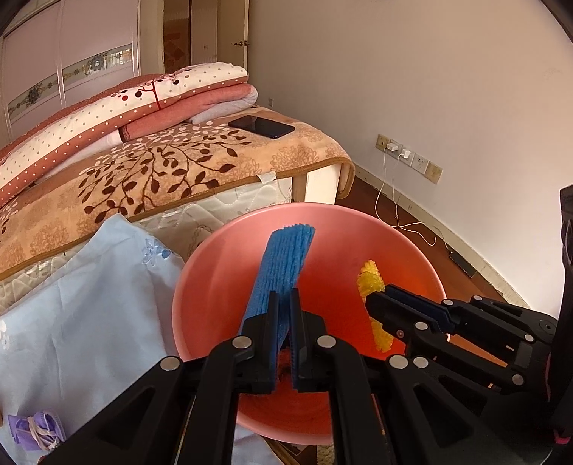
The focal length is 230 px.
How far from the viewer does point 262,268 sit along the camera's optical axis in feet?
0.460

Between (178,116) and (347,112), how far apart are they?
112.9cm

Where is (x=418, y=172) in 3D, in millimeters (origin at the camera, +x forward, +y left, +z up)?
(1029, -674, 308)

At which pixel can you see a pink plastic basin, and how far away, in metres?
(221,263), 0.217 metres

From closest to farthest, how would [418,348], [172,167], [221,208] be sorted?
1. [418,348]
2. [172,167]
3. [221,208]

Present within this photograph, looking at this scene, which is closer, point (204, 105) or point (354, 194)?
point (204, 105)

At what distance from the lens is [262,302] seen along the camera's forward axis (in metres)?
0.125

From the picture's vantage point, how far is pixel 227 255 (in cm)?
22.2

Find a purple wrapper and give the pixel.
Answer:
(36, 437)

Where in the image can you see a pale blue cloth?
(74, 312)

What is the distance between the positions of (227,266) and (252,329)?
14.2 centimetres

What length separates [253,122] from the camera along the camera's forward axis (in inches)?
19.38

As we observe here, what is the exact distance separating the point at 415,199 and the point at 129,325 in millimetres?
1279

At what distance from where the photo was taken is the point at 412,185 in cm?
109.0

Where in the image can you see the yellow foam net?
(371,283)

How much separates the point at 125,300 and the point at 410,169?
4.140 ft

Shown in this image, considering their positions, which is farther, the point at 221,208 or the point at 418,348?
the point at 221,208

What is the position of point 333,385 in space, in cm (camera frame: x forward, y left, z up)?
(5.9, -1.5, -4.7)

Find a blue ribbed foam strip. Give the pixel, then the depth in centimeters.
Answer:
(282, 263), 13.6 centimeters

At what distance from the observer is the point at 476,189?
2.548 ft

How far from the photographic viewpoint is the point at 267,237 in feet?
0.810

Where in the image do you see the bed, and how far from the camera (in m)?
(168, 169), 0.353 m

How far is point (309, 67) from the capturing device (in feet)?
4.516
